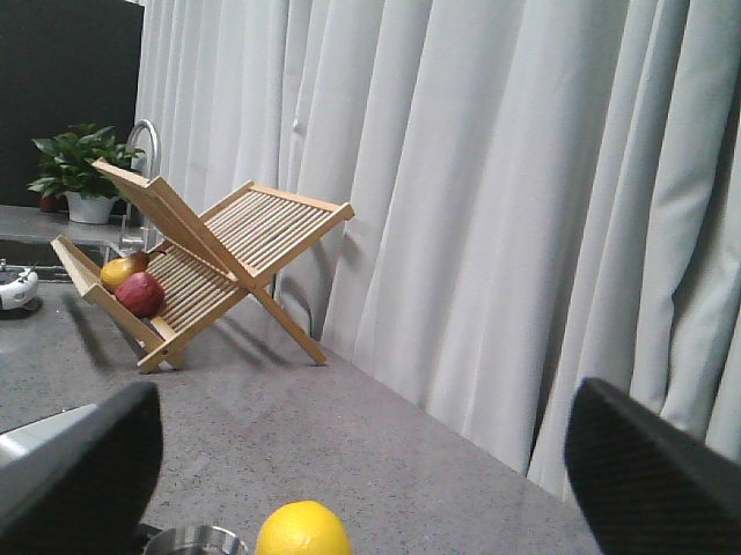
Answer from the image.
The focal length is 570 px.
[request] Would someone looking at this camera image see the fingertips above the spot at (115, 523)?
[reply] Yes.
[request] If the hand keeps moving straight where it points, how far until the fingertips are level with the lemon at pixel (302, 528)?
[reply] The approach-axis offset between the TCP and the lemon at pixel (302, 528) is 7.6 in.
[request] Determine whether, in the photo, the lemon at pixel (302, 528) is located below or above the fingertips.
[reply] In the photo, the lemon at pixel (302, 528) is below the fingertips.
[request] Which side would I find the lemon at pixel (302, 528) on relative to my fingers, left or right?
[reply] To bring the tool in line with the lemon at pixel (302, 528), nudge it left.
